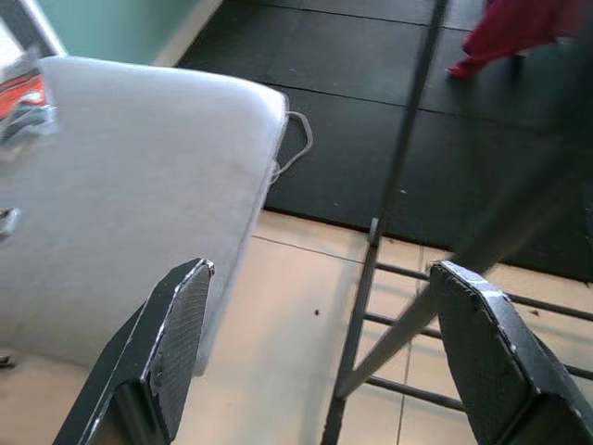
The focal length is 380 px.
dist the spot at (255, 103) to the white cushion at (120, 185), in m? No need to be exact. 0.23 metres.
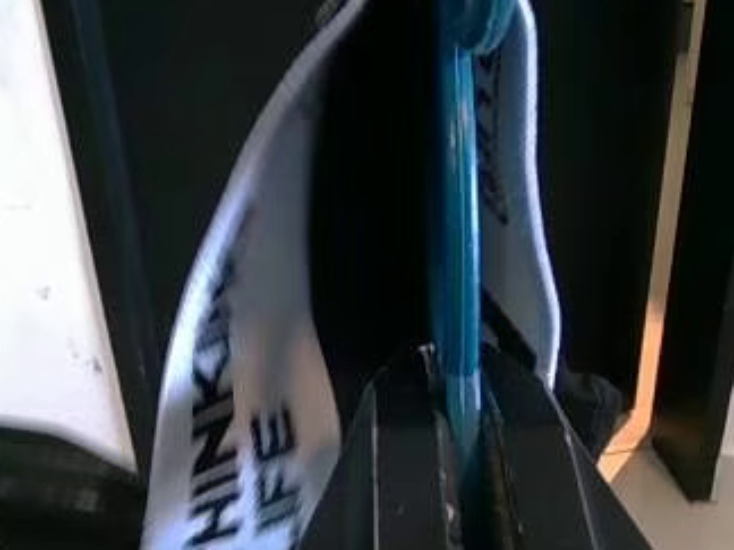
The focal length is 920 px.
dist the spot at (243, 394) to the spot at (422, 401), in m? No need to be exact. 0.04 metres.
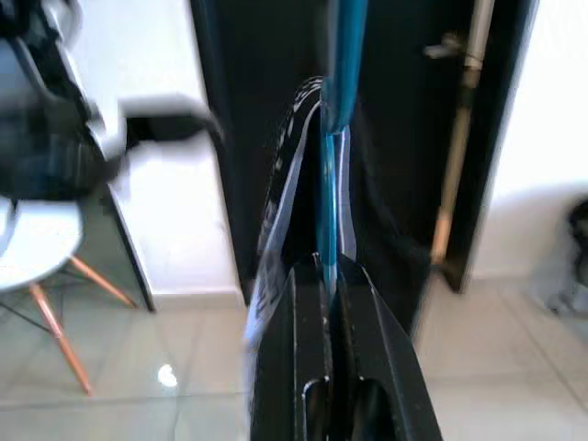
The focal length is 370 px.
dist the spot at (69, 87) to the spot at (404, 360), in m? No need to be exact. 0.24 metres.
